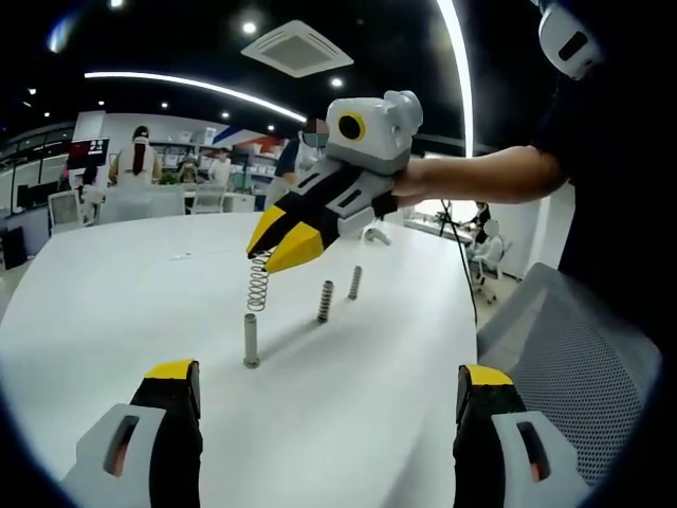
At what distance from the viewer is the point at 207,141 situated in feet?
12.772

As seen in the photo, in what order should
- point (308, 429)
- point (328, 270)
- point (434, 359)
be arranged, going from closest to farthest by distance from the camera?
point (308, 429), point (434, 359), point (328, 270)

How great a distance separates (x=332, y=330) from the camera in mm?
287

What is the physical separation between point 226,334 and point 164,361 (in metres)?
0.086

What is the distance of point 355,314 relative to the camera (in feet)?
1.108

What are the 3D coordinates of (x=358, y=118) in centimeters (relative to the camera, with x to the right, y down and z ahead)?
(1.9, -11.8, 15.4)

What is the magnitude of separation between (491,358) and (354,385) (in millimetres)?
256

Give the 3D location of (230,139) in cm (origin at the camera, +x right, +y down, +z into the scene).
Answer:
(-248.6, -293.0, 430.3)

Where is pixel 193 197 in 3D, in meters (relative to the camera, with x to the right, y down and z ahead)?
(-1.886, -0.869, 2.455)

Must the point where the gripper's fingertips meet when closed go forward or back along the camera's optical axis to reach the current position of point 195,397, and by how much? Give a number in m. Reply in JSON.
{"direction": "back", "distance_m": 0.045}

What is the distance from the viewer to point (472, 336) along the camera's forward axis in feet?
1.025

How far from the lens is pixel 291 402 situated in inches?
6.48

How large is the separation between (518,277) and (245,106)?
7.317 metres

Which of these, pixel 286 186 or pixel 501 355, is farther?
pixel 286 186

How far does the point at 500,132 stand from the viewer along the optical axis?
268.2cm

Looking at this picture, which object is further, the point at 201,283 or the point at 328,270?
the point at 328,270

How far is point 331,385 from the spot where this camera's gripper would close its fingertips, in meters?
0.098

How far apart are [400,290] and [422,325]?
136 millimetres

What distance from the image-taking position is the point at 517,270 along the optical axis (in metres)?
3.747

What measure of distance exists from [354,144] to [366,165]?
0.076ft

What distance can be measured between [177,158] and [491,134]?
20.516ft

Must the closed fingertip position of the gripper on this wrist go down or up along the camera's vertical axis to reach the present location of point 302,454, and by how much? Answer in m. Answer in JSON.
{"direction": "down", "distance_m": 0.081}

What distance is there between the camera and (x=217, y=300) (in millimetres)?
299

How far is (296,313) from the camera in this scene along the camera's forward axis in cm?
31.2

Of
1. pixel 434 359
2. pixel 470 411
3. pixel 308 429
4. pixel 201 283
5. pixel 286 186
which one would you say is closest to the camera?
pixel 470 411

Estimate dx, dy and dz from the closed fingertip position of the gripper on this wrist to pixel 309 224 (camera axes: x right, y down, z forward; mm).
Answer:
(-23, -88, 57)

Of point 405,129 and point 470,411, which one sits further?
point 405,129
